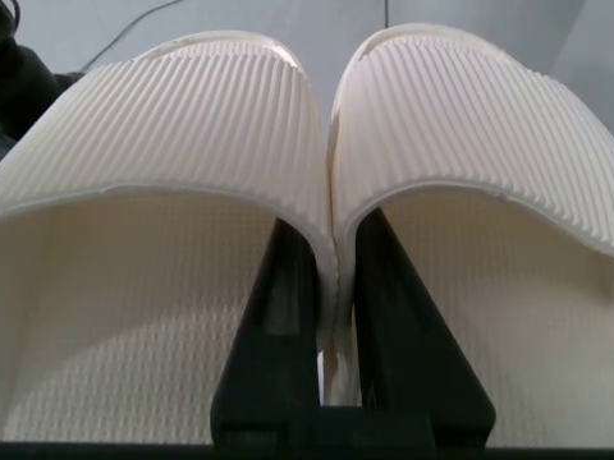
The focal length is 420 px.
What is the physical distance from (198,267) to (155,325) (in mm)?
21

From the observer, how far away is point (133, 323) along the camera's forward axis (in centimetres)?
12.2

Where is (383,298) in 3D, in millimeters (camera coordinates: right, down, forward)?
(15, 13, 81)

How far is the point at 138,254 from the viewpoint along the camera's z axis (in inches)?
5.11

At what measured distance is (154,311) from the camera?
124 millimetres

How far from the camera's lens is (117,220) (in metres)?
0.132

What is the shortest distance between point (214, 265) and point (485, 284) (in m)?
0.087

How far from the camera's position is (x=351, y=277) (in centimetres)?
9.2

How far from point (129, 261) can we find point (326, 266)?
0.072 metres

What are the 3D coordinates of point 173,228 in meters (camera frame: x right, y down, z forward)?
(-0.044, -0.001, 0.134)

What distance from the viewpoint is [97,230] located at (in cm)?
13.0

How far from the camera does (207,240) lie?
0.134 metres

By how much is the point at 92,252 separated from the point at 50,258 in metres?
0.012

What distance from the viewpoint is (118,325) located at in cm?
12.2

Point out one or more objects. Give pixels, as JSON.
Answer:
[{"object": "white slippers", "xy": [328, 166]}]
